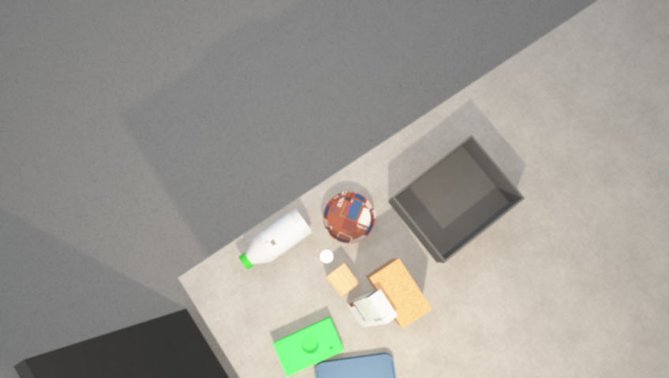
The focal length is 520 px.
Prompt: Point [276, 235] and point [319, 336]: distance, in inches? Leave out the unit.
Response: 7.8

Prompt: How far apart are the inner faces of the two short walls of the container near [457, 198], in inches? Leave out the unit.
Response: 7.0

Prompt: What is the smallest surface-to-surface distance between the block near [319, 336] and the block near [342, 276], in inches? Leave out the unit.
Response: 1.7

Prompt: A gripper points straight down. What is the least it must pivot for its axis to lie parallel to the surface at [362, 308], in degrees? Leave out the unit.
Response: 18

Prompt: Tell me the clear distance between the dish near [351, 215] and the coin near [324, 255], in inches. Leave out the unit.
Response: 1.1

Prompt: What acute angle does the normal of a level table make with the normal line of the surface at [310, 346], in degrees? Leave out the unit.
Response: 1

